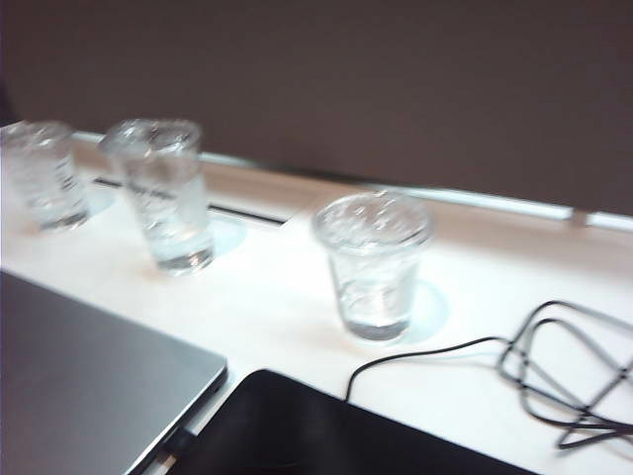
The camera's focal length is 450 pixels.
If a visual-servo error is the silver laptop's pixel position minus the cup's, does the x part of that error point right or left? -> left
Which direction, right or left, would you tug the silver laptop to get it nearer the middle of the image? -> right
